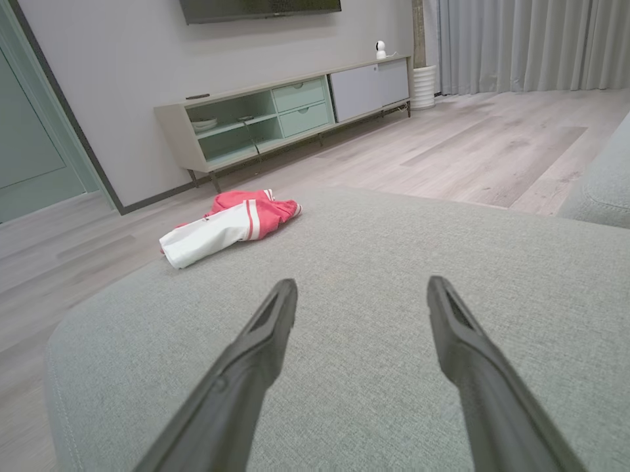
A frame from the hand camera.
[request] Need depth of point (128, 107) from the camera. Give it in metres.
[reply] 1.985 m
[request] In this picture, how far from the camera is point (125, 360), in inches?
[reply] 12.2 in
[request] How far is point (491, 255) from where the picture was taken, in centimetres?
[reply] 28.2 cm
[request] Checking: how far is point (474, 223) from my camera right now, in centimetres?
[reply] 35.3 cm
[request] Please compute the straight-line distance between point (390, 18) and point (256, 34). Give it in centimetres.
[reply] 141.0 cm
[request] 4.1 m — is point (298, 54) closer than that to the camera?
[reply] yes
